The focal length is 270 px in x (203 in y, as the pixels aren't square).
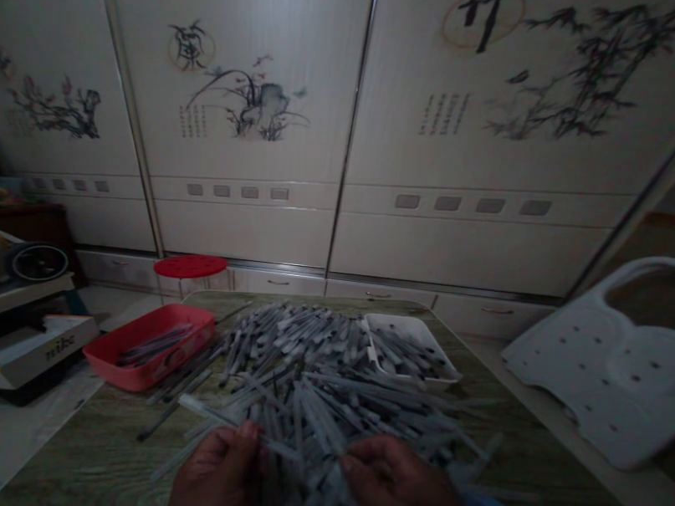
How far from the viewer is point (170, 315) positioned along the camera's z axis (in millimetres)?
513

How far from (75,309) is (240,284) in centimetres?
83.1

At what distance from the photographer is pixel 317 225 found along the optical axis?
4.180 feet

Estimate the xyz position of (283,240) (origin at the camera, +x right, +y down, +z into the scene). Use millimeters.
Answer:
(-279, -83, 1328)

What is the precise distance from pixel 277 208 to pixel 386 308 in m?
0.811

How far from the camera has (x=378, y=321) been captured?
623mm

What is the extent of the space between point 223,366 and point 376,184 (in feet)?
3.402

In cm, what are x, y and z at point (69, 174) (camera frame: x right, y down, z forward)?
(-146.4, -58.1, 124.2)

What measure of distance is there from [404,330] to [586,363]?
2.866 ft

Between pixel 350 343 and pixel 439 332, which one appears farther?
pixel 439 332

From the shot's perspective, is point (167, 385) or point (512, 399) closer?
point (167, 385)

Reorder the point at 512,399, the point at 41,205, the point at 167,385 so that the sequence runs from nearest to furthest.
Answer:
the point at 167,385 → the point at 512,399 → the point at 41,205

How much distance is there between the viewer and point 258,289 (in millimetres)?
1426

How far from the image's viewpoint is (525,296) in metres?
1.401

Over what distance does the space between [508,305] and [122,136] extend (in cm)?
211.2

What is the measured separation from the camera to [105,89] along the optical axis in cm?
104.8

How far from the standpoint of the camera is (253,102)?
42.41 inches

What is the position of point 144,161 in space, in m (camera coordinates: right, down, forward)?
(-0.959, -0.610, 1.203)

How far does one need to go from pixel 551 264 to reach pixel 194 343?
4.710 feet

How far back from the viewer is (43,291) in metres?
0.857

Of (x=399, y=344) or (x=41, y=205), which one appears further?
(x=41, y=205)

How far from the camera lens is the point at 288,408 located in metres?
0.352

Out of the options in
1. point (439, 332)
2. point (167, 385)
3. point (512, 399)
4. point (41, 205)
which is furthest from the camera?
point (41, 205)
